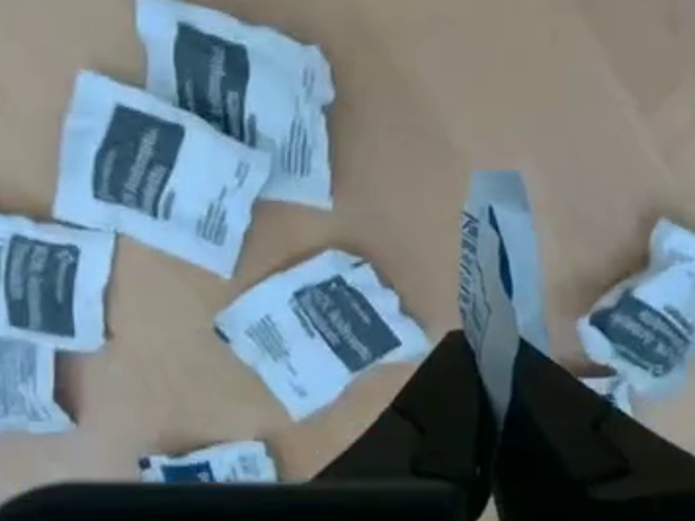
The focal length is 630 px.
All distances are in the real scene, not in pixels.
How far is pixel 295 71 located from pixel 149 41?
0.126 ft

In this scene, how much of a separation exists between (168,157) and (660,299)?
14.9 cm

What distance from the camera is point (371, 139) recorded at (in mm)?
176

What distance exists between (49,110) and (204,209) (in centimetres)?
4.9

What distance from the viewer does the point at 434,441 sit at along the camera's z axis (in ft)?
0.213

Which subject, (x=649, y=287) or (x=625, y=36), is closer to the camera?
(x=625, y=36)

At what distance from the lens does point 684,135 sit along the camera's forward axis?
166 millimetres

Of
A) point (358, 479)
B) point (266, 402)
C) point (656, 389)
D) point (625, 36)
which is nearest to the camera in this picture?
point (358, 479)

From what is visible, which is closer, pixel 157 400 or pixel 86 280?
pixel 86 280

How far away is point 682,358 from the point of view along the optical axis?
19.1cm

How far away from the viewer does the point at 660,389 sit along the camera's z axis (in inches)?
7.96

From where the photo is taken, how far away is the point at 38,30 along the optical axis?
6.77 inches

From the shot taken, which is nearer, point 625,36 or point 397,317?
point 625,36

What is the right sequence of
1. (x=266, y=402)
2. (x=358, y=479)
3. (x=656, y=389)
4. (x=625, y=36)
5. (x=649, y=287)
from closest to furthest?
(x=358, y=479)
(x=625, y=36)
(x=649, y=287)
(x=656, y=389)
(x=266, y=402)

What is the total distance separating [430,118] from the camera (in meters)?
0.171

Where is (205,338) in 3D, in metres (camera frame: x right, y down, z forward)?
(-0.046, 0.025, 0.214)

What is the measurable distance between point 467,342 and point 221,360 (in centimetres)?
13.8

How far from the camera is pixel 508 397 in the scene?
0.258ft

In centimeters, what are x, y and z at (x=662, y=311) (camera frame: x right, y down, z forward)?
(9.6, 1.6, 18.4)

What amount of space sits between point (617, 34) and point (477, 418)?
127 mm

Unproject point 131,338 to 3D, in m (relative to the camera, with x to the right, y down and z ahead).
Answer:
(-0.070, 0.026, 0.216)

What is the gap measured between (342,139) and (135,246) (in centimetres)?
7.3

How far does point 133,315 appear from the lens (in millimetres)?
212
